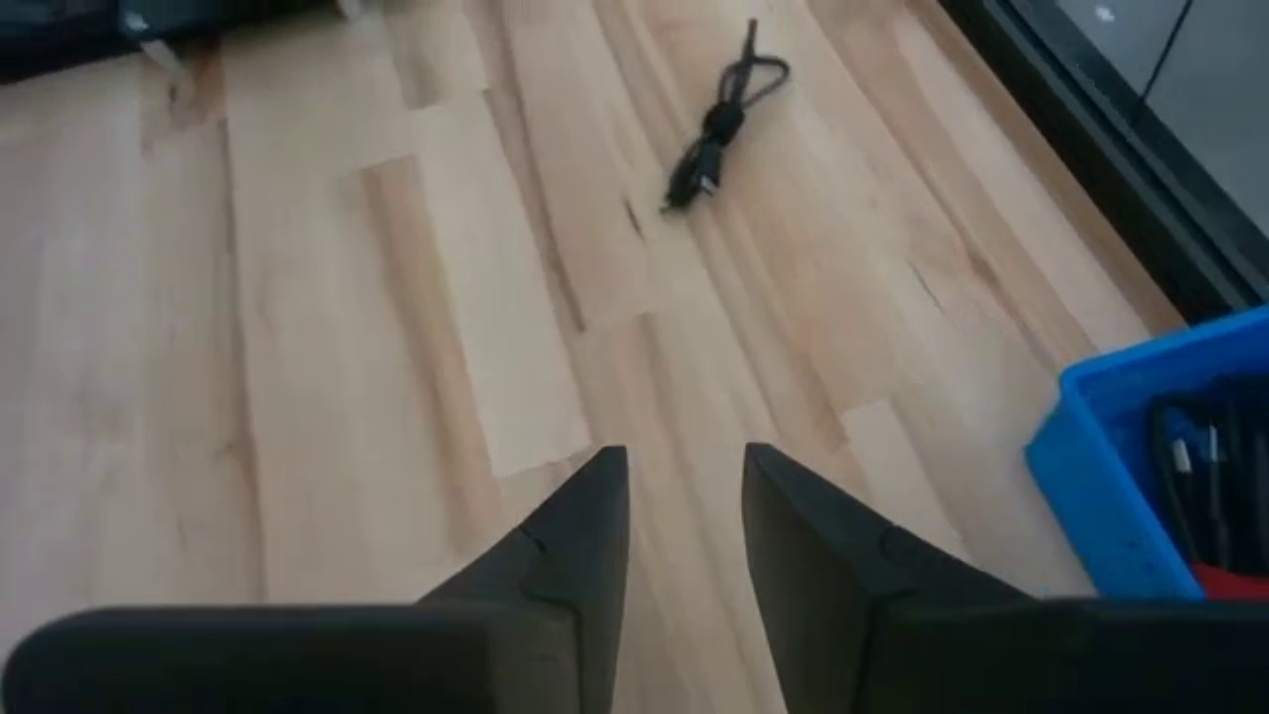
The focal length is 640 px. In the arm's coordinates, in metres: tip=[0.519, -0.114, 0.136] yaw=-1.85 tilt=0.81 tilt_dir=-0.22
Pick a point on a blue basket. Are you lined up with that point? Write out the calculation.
Blue basket: pixel (1091, 447)
Spot straight below the gripper: (683, 578)
Gap right in the image ~ 0.126 m
Gap up in the image ~ 0.031 m
Image right, in the arm's axes = (cos(yaw), sin(yaw)) = (cos(-1.85), sin(-1.85)) = (-0.276, -0.961)
Image up, in the arm's axes = (-sin(yaw), cos(yaw)) = (0.961, -0.276)
Move = gap right * image right + gap up * image up = 0.126 * (-0.276, -0.961) + 0.031 * (0.961, -0.276) = (-0.005, -0.130) m
New position = tip + move = (0.519, -0.114) + (-0.005, -0.130) = (0.514, -0.244) m
Distance to move = sqrt((-0.005)**2 + (-0.130)**2) = 0.130 m
Lined up (within 0.02 m)? 0.130 >= 0.02, so no
